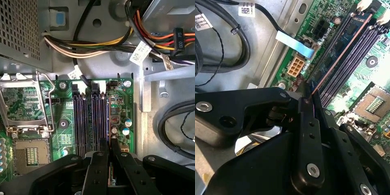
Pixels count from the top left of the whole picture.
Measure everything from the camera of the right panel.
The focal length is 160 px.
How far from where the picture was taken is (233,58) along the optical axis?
18.1 cm

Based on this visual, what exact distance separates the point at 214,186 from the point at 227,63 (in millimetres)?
156

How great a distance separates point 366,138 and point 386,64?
3.78 inches

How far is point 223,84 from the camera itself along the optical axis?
0.641ft

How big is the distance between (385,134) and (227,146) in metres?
0.197

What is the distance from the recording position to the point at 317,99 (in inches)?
5.42

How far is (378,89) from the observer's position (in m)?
0.174

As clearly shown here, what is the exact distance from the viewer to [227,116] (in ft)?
0.239

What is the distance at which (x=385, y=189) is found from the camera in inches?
2.97

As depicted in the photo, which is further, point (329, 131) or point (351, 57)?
point (351, 57)

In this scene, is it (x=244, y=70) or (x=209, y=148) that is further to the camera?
(x=244, y=70)

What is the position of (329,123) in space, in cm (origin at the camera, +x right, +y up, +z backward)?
(2.5, -1.8, -10.9)

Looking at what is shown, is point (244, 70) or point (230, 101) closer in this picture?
point (230, 101)

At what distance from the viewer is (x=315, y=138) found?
82 mm

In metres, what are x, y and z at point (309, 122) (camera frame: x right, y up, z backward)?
(0.010, -0.014, -0.094)

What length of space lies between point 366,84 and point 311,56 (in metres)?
0.077

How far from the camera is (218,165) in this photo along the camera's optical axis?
0.062 meters
